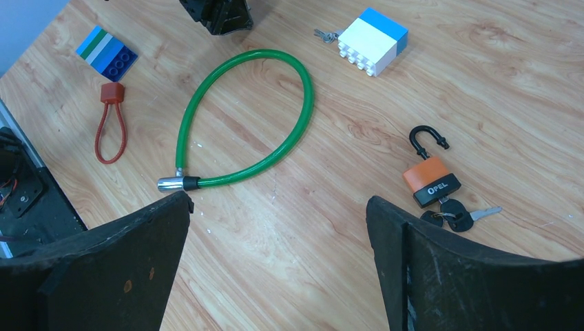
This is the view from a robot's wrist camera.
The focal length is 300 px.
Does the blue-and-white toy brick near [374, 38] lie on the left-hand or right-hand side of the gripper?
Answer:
right
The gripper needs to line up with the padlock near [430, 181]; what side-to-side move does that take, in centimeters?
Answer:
15.5 centimeters to the right
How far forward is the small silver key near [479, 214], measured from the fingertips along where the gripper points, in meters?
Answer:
roughly 0.075 meters
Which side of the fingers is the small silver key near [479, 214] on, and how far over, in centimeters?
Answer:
20.5 centimeters to the right
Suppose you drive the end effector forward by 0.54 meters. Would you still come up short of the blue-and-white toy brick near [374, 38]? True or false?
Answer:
false
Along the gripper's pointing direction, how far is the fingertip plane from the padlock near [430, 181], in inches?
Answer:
roughly 4.1 inches
